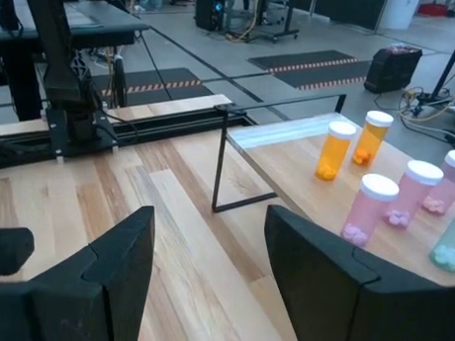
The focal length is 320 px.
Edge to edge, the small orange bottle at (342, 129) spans 2.4 centimeters.
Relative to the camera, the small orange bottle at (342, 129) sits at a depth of 32.5 centimeters.
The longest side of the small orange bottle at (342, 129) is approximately 6.6 centimeters.
